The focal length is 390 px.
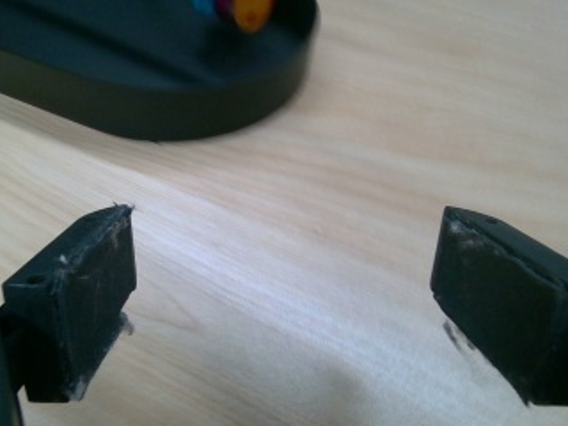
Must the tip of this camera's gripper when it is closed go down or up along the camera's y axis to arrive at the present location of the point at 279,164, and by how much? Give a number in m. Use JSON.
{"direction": "up", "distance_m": 0.029}

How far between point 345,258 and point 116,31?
7.58 inches

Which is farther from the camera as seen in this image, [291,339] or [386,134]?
[386,134]

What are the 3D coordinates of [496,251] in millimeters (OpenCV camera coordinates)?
(41, 7, 79)

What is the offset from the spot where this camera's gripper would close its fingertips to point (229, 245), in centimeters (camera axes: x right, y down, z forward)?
(-2.0, 0.6, 3.4)

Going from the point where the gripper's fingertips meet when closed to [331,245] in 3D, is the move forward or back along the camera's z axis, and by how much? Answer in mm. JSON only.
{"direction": "forward", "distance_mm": 41}

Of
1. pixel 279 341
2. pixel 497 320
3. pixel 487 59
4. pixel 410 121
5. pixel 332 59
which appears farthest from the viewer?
pixel 487 59

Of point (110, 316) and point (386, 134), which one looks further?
point (386, 134)

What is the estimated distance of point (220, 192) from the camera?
0.164m

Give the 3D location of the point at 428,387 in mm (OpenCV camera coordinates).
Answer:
(46, 56, 126)

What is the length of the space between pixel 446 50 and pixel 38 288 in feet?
0.890

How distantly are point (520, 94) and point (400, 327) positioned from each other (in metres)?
0.177

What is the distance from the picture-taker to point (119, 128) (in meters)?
0.168

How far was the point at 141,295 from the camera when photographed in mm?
130

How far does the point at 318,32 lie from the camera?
25.3 centimetres

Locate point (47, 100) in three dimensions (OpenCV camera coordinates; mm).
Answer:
(-109, -52, 167)

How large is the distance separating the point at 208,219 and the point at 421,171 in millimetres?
102

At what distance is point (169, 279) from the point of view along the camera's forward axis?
135 mm

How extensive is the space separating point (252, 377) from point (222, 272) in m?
0.038

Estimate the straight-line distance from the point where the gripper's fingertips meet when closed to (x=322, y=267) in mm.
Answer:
40

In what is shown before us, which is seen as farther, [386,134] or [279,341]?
[386,134]

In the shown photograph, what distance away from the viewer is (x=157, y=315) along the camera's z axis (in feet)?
0.416

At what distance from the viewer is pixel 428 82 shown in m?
0.232

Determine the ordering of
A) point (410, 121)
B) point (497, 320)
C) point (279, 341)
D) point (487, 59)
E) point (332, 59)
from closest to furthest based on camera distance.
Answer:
point (497, 320) < point (279, 341) < point (410, 121) < point (332, 59) < point (487, 59)

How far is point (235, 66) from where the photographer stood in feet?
0.713

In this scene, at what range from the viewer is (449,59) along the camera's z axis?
0.825 ft

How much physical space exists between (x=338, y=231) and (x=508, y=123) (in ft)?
0.422
